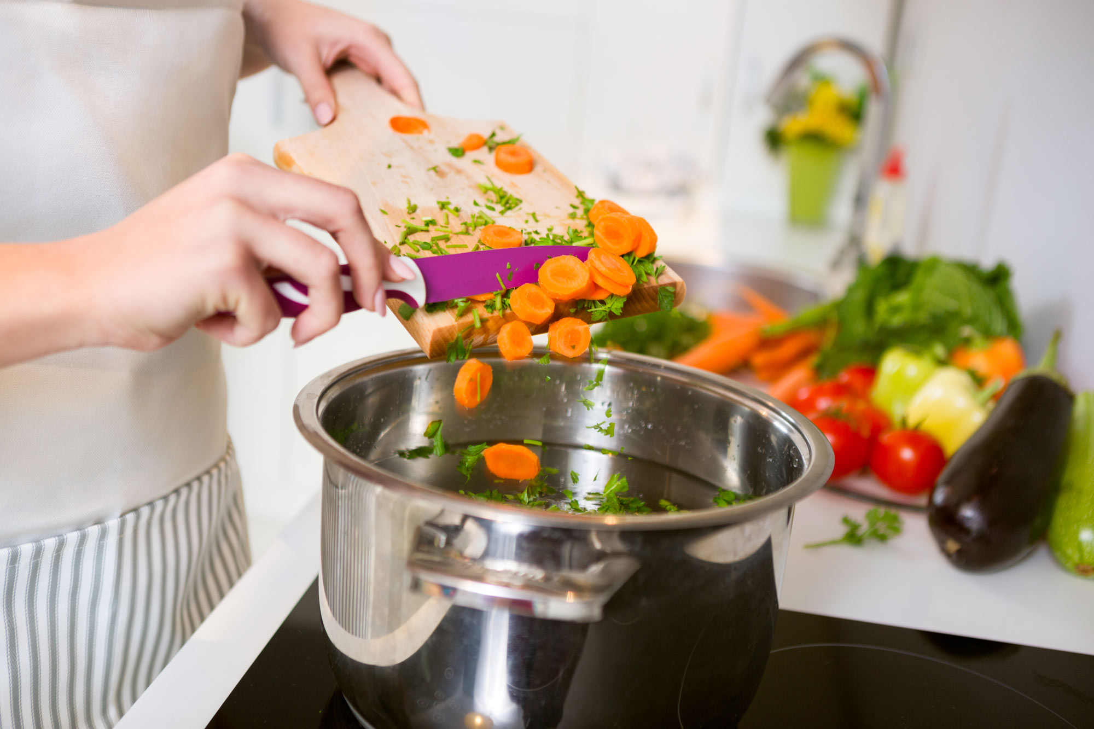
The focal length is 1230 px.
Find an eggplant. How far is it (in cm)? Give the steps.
Position in the image: (1005, 474)
Edge pixels: (961, 568), (1058, 332)
Size in pixels = sqrt((1058 - 961)^2 + (568 - 332)^2) = 255 px
Actual size: about 18.3 cm
Distance from the camera = focal length * actual size / size in pixels = 1230 * 18.3 / 255 = 88.3 cm
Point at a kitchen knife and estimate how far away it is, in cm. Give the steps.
Position in the image: (442, 276)
Edge pixels: (275, 298), (586, 256)
Size in pixels = sqrt((586 - 275)^2 + (298 - 256)^2) = 314 px
Actual size: about 18.2 cm
Distance from the camera = focal length * actual size / size in pixels = 1230 * 18.2 / 314 = 71.3 cm
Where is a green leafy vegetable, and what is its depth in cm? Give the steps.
Position in the image: (911, 310)
Edge pixels: (764, 334), (1012, 292)
Size in pixels = sqrt((1012 - 764)^2 + (334 - 292)^2) = 252 px
Actual size: about 23.9 cm
Distance from the camera = focal length * actual size / size in pixels = 1230 * 23.9 / 252 = 116.7 cm
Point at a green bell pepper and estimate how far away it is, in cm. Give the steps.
Position in the image: (948, 407)
Edge pixels: (943, 451), (960, 369)
Size in pixels = sqrt((960 - 943)^2 + (451 - 369)^2) = 84 px
Actual size: about 7.0 cm
Distance from the camera = focal length * actual size / size in pixels = 1230 * 7.0 / 84 = 102.5 cm
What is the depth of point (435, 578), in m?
0.617
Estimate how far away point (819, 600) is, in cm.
85.6
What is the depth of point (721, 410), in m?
0.780
